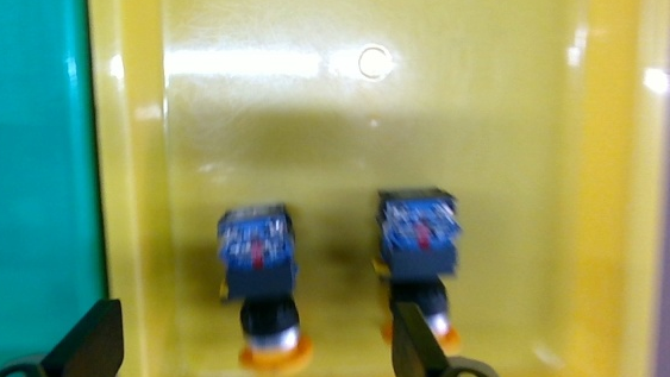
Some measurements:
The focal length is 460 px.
Operator: If the gripper moves 4 cm in the direction it points, is it still short of the yellow tray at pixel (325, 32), or not? (Y/N)
Robot: Y
Operator: Seen from my wrist camera, is the yellow tray above or below my line, and how far?
Robot: The gripper's vertical error to the yellow tray, expressed in its own frame, is 10.9 cm up.
Operator: How far apart sideways are the gripper tips and the yellow tray, and in what direction?
Robot: The side-to-side move that centers the gripper on the yellow tray is 2.8 cm right.
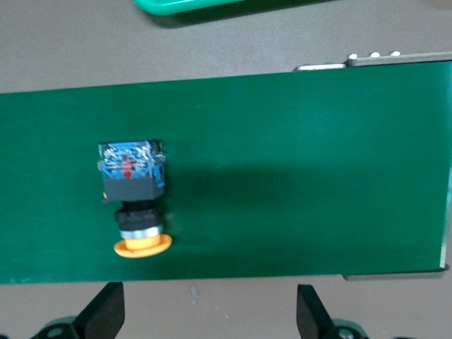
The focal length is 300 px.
Operator: If the gripper moves 2 cm in the direction it points, is it still short of the green tray at pixel (302, 172), or not? (Y/N)
Robot: Y
Operator: Seen from my wrist camera, is the green tray at pixel (302, 172) above or below my line, and how far?
Robot: The gripper's vertical error to the green tray at pixel (302, 172), expressed in its own frame, is 6.3 cm up.
Operator: How far apart sideways are the gripper tips and the green tray at pixel (302, 172), and in what direction?
Robot: The side-to-side move that centers the gripper on the green tray at pixel (302, 172) is 6.0 cm right.
